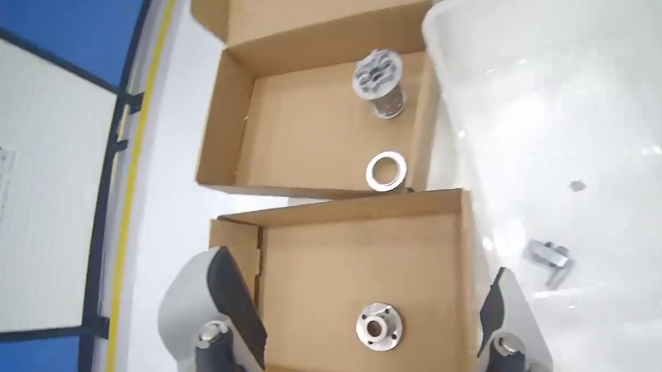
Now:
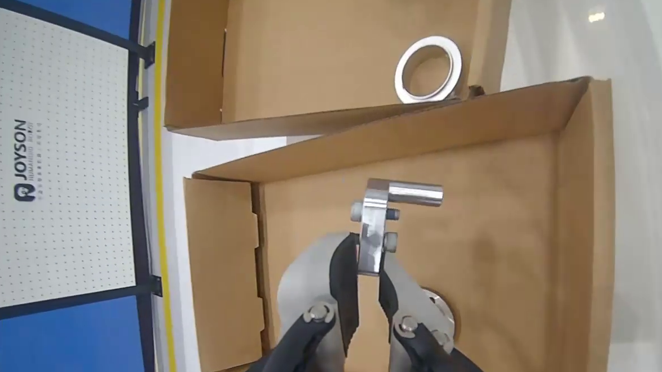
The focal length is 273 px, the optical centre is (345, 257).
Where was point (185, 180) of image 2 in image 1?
[211, 220]
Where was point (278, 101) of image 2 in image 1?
[283, 173]
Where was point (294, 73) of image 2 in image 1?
[297, 157]
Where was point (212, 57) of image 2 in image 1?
[233, 135]
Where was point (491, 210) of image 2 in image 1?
[424, 252]
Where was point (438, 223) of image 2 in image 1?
[393, 259]
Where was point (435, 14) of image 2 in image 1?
[391, 139]
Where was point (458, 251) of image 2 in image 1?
[405, 276]
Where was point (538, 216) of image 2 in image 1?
[449, 255]
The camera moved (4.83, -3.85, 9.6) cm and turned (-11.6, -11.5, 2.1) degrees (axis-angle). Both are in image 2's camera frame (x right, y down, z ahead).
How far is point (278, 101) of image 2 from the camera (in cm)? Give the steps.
In image 1: (283, 173)
Lens distortion: small
With the camera's turn undone = (283, 173) rotated by (11.6, 11.5, -2.1) degrees = (332, 112)
Shift in x = 332 - 278 = 54 px
Pixels from centre = 332 - 345 = -13 px
Depth = (focal length · move right - pixels from centre · move ahead) / shift = (273 · 4.83 - (-13) · 9.6) / 54 = (1318.59 - (-124.8)) / 54 = 1443.39 / 54 = 26.7 cm
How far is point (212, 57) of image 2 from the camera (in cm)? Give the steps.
In image 1: (233, 135)
Lens distortion: too large to triangulate
Depth by eye ≈ 28.2 cm
